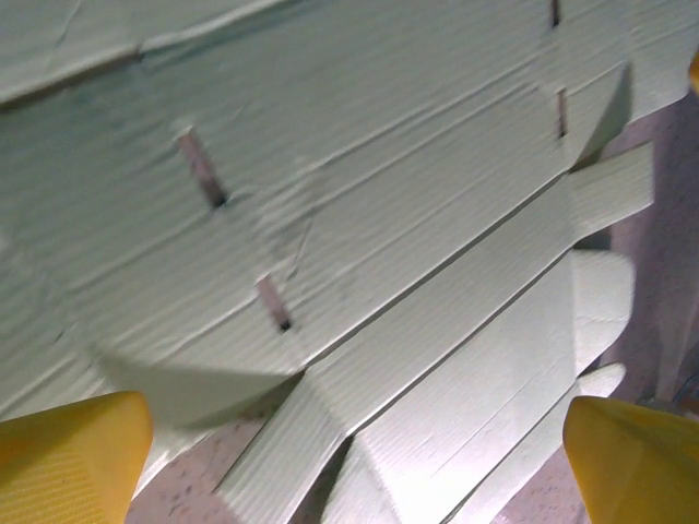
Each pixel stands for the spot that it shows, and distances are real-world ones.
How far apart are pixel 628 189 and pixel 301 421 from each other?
210 mm

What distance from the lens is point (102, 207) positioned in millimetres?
98

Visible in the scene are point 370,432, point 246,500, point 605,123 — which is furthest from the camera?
point 605,123

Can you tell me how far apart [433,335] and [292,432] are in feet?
0.222

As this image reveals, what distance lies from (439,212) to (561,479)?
255 millimetres

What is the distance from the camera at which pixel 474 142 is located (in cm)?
15.7

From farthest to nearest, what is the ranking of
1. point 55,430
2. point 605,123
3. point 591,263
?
point 591,263 → point 605,123 → point 55,430

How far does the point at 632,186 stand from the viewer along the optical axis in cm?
23.2

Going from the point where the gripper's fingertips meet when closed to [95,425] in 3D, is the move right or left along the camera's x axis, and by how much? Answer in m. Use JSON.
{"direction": "left", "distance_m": 0.047}

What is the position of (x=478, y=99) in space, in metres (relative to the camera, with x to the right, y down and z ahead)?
(0.047, -0.058, 0.152)

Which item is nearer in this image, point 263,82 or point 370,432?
point 263,82

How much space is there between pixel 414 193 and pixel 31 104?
0.108 metres

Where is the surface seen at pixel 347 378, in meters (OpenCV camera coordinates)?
(-0.001, 0.043, 0.157)

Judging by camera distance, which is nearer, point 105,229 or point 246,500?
point 105,229

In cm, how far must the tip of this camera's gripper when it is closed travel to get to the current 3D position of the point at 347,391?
6.7

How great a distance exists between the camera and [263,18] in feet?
0.345

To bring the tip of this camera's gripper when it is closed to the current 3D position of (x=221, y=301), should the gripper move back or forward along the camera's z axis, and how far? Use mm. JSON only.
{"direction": "forward", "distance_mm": 28}

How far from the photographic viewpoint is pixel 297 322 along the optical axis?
138 mm

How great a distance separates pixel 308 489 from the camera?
16.1cm

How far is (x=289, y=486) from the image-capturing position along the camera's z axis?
0.509 ft

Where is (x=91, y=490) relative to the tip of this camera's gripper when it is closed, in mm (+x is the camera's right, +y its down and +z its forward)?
(-47, 6, -19)

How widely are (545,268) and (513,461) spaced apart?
0.122 metres

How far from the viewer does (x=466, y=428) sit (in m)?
0.210

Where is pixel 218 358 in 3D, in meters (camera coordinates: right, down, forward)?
(-0.039, 0.029, 0.126)

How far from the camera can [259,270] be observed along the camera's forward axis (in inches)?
4.92

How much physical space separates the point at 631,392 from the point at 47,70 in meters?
0.396

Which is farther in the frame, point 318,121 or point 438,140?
point 438,140
